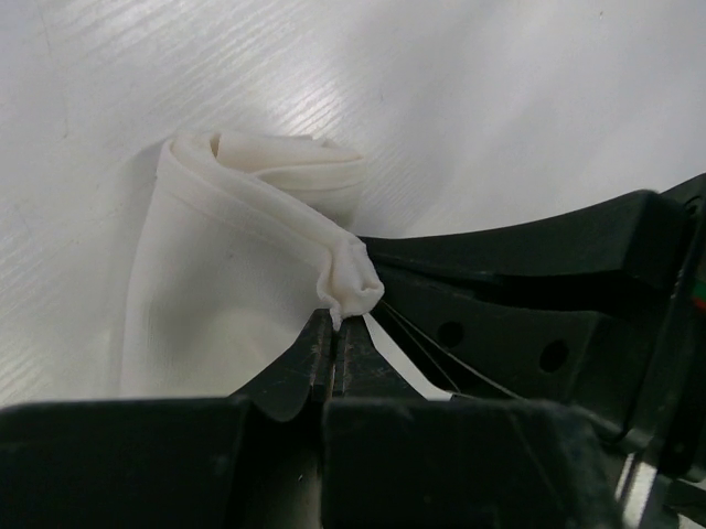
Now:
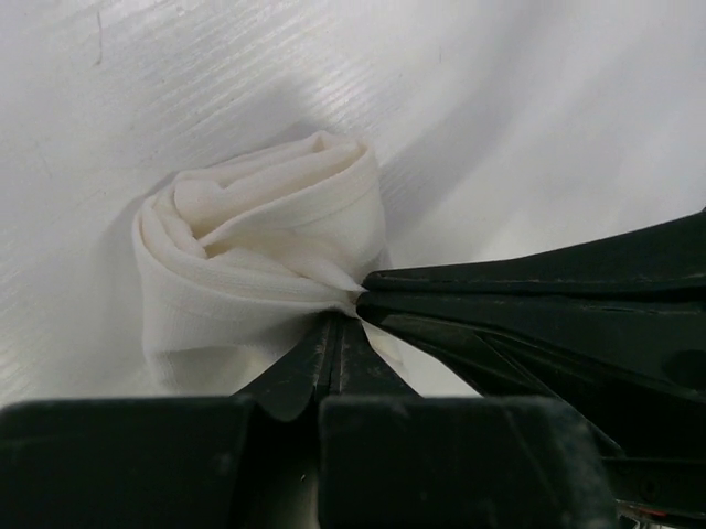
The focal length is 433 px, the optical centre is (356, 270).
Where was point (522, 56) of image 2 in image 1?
[463, 88]
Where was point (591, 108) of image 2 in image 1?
[542, 126]
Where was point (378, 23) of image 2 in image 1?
[317, 75]
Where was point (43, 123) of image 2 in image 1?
[20, 190]
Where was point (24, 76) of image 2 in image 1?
[2, 153]
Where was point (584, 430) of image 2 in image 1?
on the gripper
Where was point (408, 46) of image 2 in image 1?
[348, 91]
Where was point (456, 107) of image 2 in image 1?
[401, 139]
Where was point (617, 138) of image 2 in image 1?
[572, 151]
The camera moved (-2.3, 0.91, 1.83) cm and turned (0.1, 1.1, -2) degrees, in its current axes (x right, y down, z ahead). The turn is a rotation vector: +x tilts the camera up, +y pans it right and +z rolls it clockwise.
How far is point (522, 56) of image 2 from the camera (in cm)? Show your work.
Same point in image 1: (463, 88)
Lens distortion: small
Corrected for the turn = (463, 88) rotated by (-0.1, -1.1, 2) degrees = (460, 93)
Parallax in x = 460 - 522 = -62 px
Pixels from centre = 460 - 356 = 104 px
Depth = (focal length * move right - pixels from centre * move ahead) / parallax = (433 * (-2.3) - 104 * 1.83) / (-62) = (-995.9 - 190.32) / (-62) = -1186.22 / (-62) = 19.1 cm
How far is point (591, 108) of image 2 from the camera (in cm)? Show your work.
Same point in image 1: (542, 126)
Lens distortion: small
Corrected for the turn = (542, 126) rotated by (-0.1, -1.1, 2) degrees = (537, 134)
Parallax in x = 537 - 591 = -54 px
Pixels from centre = 537 - 356 = 181 px
Depth = (focal length * move right - pixels from centre * move ahead) / parallax = (433 * (-2.3) - 181 * 1.83) / (-54) = (-995.9 - 331.23) / (-54) = -1327.13 / (-54) = 24.6 cm
